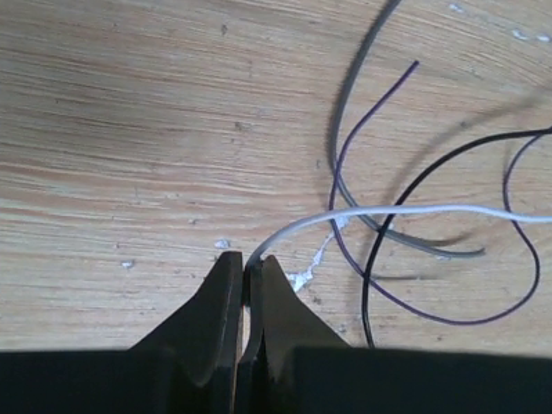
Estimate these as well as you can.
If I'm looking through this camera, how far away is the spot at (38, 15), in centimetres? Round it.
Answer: Approximately 16 centimetres.
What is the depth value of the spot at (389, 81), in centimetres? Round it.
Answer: Approximately 22 centimetres.
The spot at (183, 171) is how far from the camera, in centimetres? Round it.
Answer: Approximately 19 centimetres.
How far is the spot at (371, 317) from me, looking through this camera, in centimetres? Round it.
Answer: Approximately 24 centimetres.
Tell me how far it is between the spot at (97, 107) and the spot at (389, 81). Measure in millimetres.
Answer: Approximately 113 millimetres.
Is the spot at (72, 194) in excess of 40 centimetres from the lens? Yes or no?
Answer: No.
